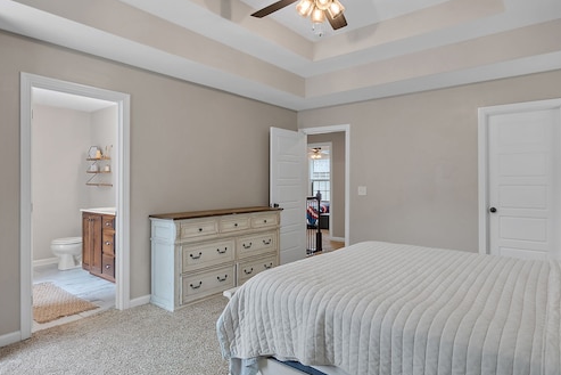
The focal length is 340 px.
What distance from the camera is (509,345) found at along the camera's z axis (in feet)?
3.39

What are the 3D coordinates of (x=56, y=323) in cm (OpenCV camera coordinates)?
(-194, 118, 316)

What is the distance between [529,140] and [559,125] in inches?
11.2

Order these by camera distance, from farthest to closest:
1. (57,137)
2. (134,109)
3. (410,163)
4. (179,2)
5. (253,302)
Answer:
(57,137) > (410,163) > (134,109) > (179,2) > (253,302)

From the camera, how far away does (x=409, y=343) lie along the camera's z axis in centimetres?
121

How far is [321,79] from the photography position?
4.35 m

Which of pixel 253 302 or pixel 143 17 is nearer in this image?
pixel 253 302

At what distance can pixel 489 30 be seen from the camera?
295 centimetres

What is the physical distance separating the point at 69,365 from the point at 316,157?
29.2 feet

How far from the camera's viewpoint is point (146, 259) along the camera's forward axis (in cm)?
362

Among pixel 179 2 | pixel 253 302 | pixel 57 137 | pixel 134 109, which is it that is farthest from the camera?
pixel 57 137

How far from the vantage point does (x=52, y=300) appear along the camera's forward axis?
12.3 feet

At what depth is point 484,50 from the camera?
308 centimetres

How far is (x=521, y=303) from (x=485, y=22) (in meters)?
2.55

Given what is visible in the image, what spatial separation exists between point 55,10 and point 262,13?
1.40m

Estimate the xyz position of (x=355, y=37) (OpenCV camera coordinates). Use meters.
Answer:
(0.81, -1.61, 3.55)

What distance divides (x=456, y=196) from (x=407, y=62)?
164 centimetres

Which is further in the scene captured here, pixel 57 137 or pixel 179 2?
pixel 57 137

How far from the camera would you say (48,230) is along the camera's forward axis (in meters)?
5.34

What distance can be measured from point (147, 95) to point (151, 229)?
1371 millimetres

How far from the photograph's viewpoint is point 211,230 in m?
3.65

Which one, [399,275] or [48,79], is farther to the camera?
[48,79]

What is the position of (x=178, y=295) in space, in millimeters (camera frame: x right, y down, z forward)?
(-973, 1045, 3376)
